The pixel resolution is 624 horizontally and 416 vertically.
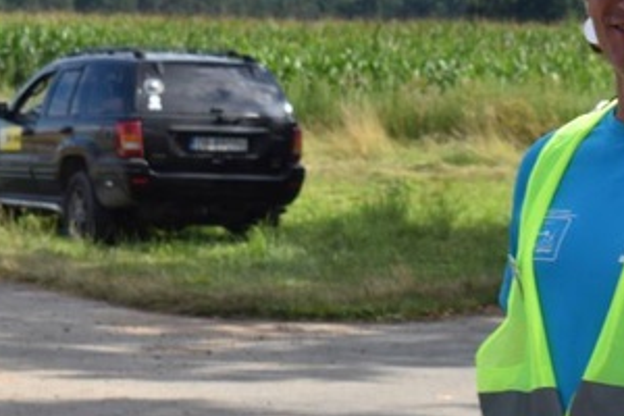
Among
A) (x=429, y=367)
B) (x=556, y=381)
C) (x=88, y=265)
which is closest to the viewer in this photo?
(x=556, y=381)

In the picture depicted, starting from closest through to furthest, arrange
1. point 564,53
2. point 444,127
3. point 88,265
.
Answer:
point 88,265 → point 444,127 → point 564,53

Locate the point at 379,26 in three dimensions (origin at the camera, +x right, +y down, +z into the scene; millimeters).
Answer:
(1435, -3860, 45933)

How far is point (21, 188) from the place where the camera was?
19.7m

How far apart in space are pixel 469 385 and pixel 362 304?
321 cm

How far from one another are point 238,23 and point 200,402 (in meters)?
37.0

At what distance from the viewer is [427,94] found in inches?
1347

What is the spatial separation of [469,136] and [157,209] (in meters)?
14.7

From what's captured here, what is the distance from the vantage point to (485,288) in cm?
1538

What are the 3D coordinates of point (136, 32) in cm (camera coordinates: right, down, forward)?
(-373, -373, 4596)

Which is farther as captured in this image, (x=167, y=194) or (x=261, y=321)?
(x=167, y=194)

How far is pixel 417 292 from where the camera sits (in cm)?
1515

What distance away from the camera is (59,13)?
2223 inches

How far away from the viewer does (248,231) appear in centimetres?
1927

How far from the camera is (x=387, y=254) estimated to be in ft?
57.5

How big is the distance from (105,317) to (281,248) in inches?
150

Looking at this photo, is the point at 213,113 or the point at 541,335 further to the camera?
the point at 213,113

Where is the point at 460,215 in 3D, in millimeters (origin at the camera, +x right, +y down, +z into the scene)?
(1433, 69, 20936)

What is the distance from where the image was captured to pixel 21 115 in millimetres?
19883

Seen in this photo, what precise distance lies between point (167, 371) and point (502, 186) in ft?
48.3

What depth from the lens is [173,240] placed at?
61.7ft

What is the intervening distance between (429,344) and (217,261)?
4.10m

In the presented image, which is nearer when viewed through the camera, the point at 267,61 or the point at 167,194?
the point at 167,194
